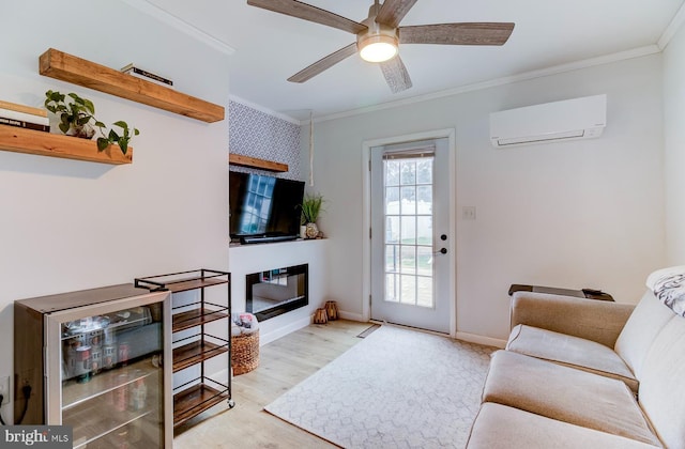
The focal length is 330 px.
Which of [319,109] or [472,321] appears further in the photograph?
[319,109]

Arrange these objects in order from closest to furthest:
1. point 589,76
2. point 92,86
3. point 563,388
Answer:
1. point 563,388
2. point 92,86
3. point 589,76

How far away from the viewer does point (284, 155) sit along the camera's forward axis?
3.93 meters

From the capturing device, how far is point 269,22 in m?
2.10

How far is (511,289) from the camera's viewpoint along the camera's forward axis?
2.62 meters

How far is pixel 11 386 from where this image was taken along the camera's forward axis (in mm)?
1452

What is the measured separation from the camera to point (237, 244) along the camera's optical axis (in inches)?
119

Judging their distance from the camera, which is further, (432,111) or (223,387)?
(432,111)

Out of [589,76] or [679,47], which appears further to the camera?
[589,76]

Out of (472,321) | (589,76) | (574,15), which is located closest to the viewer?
(574,15)

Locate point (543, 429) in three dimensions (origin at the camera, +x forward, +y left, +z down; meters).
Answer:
(1.10, -0.68, 0.69)

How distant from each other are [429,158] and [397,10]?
202 cm

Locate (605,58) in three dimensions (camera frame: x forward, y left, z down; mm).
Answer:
(2547, -2049, -1298)

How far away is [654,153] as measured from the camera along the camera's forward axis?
243 centimetres

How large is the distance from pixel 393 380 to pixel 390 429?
1.86ft

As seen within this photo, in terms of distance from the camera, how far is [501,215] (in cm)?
298

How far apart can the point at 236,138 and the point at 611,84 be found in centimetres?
327

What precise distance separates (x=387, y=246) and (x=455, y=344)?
1.20 metres

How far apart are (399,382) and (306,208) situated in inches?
86.5

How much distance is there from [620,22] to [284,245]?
309 cm

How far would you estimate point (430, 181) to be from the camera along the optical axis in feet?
11.0

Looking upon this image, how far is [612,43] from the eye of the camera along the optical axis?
236 centimetres

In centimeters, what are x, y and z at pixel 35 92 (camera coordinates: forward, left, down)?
(153, 144, -62)
